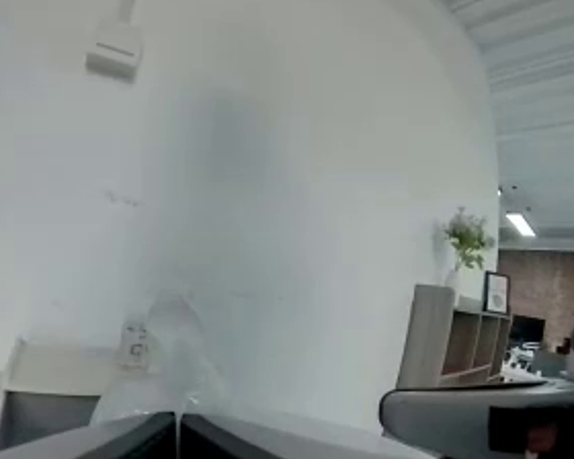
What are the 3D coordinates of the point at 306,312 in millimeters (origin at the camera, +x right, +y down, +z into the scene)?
(49, 186, 706)

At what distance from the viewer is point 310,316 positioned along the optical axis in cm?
71.5

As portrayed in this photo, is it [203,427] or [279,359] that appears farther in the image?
[279,359]

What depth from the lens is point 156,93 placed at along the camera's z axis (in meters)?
0.501

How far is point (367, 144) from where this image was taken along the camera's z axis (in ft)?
2.908

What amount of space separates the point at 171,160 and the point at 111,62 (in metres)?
0.195

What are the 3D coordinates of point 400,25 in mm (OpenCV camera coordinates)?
(472, -768, 1135)

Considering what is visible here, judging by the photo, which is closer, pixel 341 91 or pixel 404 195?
pixel 341 91

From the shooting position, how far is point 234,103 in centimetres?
60.8

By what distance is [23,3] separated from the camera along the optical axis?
347mm

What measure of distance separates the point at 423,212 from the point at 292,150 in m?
0.594

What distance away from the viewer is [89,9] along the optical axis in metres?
0.424

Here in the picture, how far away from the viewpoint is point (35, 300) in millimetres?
349

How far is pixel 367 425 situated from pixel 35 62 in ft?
3.997

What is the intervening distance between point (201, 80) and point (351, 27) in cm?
59.9

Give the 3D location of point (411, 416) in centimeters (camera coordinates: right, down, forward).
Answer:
(6.7, 8.9, 14.3)

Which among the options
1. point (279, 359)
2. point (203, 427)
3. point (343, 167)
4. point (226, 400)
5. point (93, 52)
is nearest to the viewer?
point (203, 427)

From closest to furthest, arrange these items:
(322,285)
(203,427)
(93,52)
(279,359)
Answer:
(203,427)
(93,52)
(279,359)
(322,285)

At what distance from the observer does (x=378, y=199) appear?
90.1 centimetres

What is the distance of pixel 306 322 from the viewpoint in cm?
70.5

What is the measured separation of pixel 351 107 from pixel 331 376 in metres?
0.700

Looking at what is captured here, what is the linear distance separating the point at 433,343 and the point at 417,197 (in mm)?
453

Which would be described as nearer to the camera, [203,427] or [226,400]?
[203,427]
